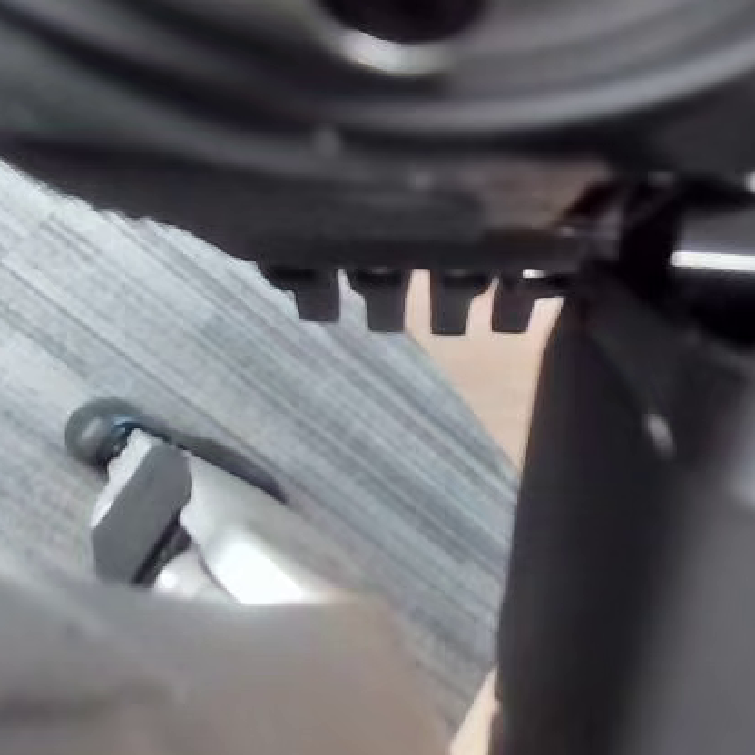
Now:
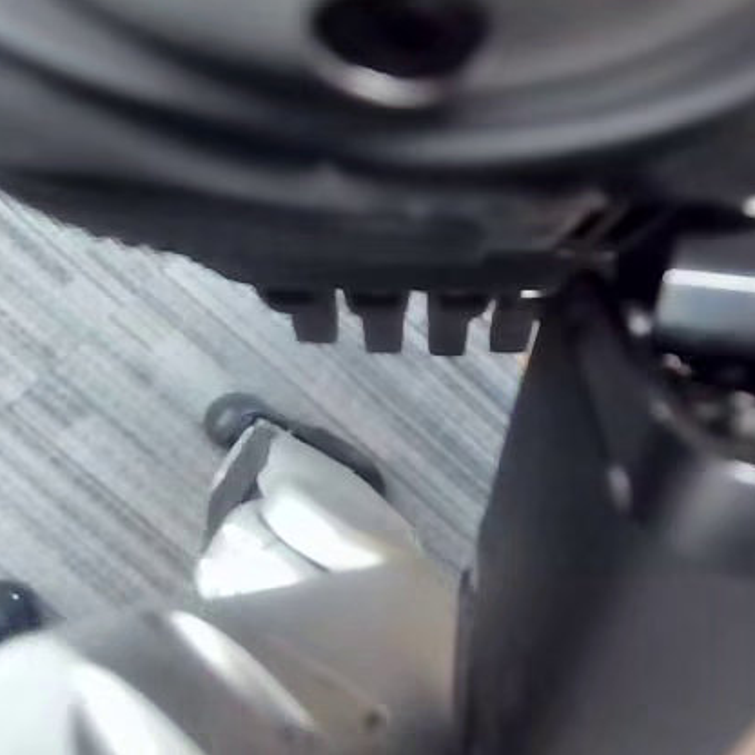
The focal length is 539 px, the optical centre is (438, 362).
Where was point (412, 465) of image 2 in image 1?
[319, 473]
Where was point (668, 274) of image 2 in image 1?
moved
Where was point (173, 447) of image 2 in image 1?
[22, 474]
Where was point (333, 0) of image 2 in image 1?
on the gripper
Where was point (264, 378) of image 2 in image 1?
[135, 385]
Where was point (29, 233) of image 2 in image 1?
out of view
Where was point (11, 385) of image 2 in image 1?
out of view
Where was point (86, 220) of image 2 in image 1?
on the gripper
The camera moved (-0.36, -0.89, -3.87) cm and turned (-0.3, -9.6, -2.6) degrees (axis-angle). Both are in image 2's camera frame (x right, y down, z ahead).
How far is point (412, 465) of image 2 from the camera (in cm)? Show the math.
In image 1: (319, 473)
Lens distortion: small
With the camera's turn undone = (319, 473) rotated by (0.3, 9.6, 2.6) degrees = (407, 464)
Shift in x = 407 - 412 = -5 px, too small to triangulate
Estimated depth ~ 57.6 cm
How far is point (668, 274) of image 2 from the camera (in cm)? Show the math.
In image 1: it moved, so can't triangulate
Estimated depth ~ 5.3 cm
